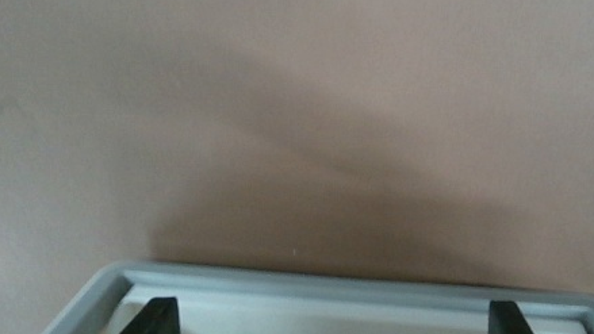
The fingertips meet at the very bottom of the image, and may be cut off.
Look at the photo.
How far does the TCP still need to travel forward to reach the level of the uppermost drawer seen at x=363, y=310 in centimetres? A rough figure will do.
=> 11 cm
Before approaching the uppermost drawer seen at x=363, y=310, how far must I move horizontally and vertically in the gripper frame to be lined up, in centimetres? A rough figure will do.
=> right by 1 cm; down by 4 cm
